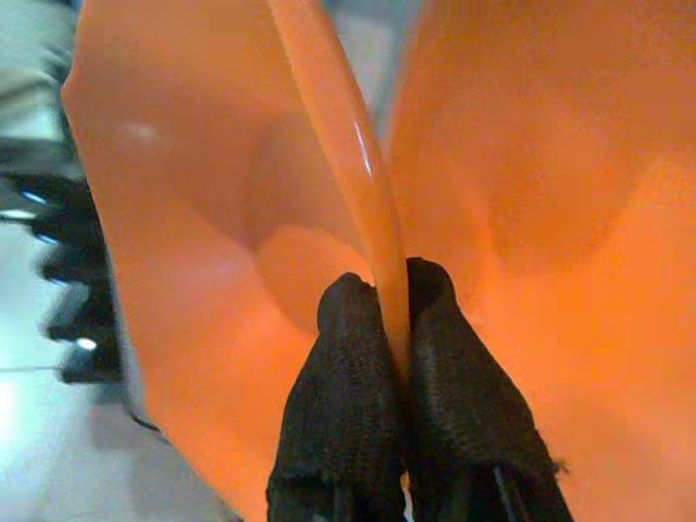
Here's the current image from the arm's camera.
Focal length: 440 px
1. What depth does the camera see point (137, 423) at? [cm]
roughly 71.3 centimeters
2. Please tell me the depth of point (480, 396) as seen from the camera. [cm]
roughly 6.0 centimeters
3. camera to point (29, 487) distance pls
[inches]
roughly 24.9 inches
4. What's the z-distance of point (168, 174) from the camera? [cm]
roughly 20.2 centimeters
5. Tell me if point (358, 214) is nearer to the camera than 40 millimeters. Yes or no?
no
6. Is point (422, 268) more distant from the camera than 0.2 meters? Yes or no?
no
